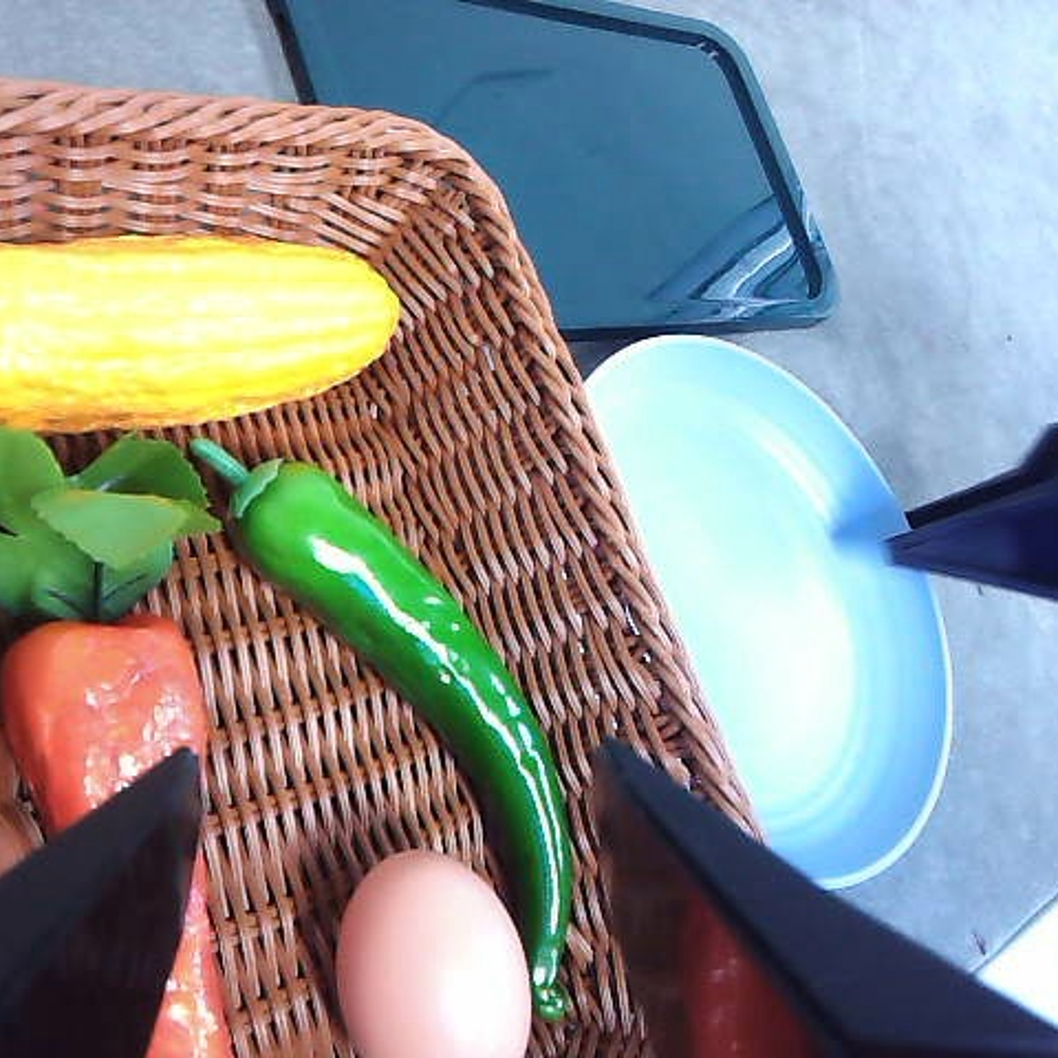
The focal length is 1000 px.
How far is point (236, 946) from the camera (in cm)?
24.6
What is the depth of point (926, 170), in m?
0.598
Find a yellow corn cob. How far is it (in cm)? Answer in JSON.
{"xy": [139, 329], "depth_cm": 22.7}
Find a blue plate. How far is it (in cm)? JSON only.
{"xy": [781, 596], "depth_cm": 40.1}
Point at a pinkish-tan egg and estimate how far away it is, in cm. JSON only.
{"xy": [433, 962], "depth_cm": 22.6}
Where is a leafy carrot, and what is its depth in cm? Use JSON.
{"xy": [95, 728], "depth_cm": 20.4}
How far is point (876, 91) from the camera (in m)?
0.596
